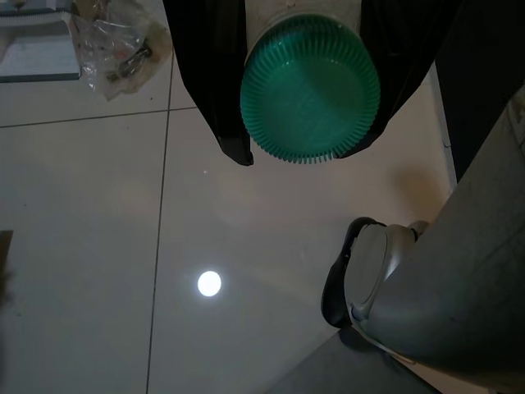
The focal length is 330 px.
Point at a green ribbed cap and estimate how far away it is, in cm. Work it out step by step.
Pixel: (309, 89)
Opposite edges: (240, 88), (380, 88)
Size in the image = 380 − 240 = 140 px
Real size ≈ 2.8 cm
Depth = focal length × real size / size in the image = 330 × 2.8 / 140 = 6.6 cm
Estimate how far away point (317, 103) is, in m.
0.065
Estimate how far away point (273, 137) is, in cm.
7.4
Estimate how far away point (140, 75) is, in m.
0.607
